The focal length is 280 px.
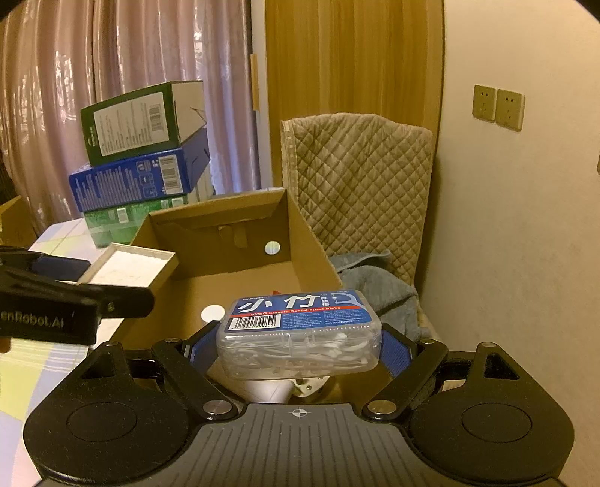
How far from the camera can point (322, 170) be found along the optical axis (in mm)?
664

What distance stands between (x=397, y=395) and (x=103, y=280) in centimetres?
22.2

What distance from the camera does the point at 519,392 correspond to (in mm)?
50

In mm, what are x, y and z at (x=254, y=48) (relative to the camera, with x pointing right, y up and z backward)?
(-188, 886, -923)

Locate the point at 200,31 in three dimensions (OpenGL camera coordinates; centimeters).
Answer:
(-48.4, 111.5, -96.6)

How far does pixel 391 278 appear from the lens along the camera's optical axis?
0.703m

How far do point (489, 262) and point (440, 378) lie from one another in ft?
2.254

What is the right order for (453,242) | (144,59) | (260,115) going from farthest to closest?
1. (144,59)
2. (260,115)
3. (453,242)

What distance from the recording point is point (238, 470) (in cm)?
3.8

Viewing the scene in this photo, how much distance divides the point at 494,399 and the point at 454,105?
820mm

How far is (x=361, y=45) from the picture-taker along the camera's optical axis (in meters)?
0.540

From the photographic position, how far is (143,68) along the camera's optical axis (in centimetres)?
105.0

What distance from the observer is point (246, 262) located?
0.446 metres

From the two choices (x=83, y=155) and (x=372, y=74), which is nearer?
(x=372, y=74)

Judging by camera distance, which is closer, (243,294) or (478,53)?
(243,294)

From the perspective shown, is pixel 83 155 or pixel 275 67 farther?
pixel 83 155

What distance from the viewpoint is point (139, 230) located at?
32.1cm

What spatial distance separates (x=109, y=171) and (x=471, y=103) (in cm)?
85.3

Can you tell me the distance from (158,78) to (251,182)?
81.7 cm

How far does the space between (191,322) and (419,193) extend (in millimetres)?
663

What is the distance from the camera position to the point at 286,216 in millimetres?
418

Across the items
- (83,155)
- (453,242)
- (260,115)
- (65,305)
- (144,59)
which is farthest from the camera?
(83,155)

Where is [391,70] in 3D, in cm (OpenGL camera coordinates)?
(24.1, 49.8, -58.9)
